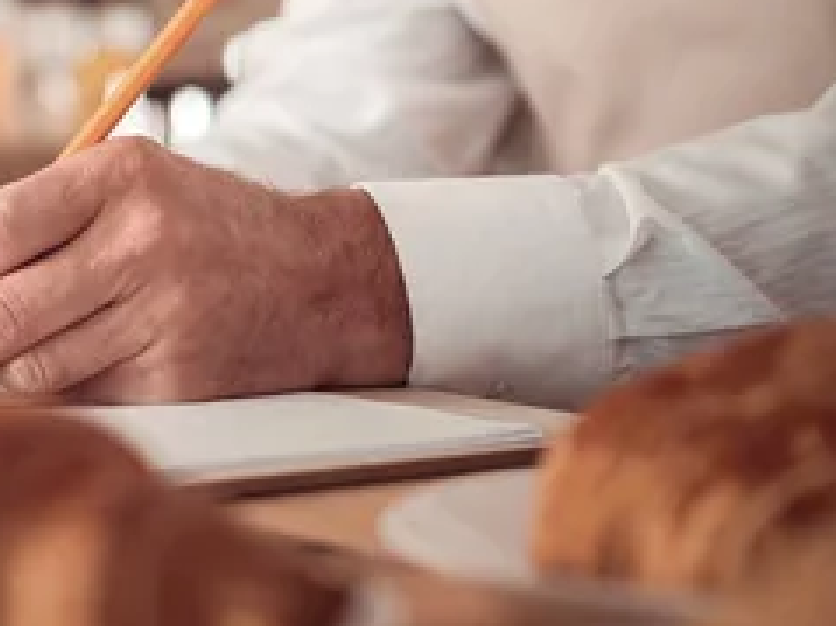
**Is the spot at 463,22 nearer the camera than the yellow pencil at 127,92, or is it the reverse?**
the yellow pencil at 127,92

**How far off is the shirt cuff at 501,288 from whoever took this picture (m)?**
1.26 m

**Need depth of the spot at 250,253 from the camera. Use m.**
1.22 m

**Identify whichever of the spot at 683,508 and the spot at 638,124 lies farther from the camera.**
the spot at 638,124

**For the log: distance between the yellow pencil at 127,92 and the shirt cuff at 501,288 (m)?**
0.14 m

